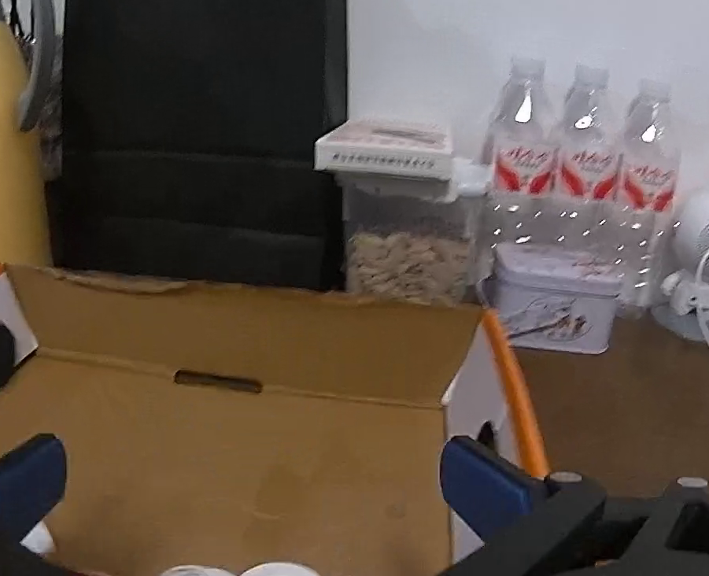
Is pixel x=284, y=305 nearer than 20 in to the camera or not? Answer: Yes.
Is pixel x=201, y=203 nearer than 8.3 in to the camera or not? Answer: No.
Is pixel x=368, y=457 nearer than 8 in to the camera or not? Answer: No.
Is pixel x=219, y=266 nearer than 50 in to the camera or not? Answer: Yes.
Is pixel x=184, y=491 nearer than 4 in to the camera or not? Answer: No.
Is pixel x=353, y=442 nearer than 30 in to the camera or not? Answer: Yes.
